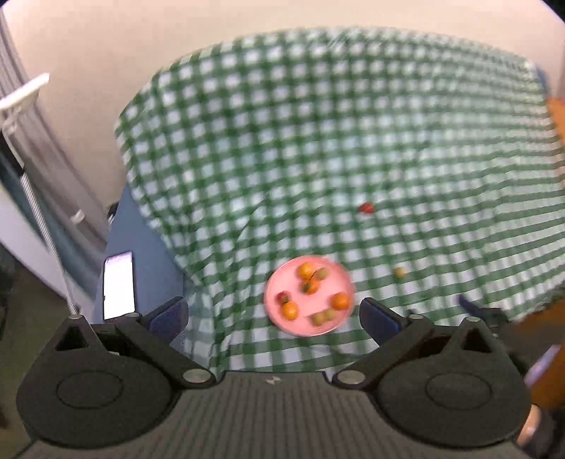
- Which vertical direction in the frame gets the green checked cloth @ (256,147) over to the pink plate @ (285,278)? Answer in JSON.
- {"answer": "down"}
- Is the pink plate @ (285,278) under 20 inches across? Answer in JSON.
- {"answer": true}
- Is the green checked cloth @ (256,147) down or up from the small orange fruit @ (340,300) as it appears in the image? Answer in JSON.
- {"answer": "up"}
